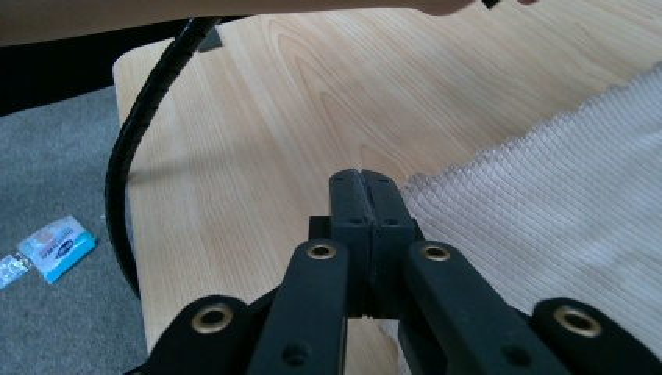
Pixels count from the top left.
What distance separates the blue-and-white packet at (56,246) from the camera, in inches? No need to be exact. 35 in
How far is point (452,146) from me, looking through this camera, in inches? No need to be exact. 8 in
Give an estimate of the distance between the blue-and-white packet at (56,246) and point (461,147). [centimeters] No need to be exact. 108 cm
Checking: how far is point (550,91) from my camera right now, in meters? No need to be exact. 0.24 m
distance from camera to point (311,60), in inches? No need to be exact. 11 in
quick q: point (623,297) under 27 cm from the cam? yes
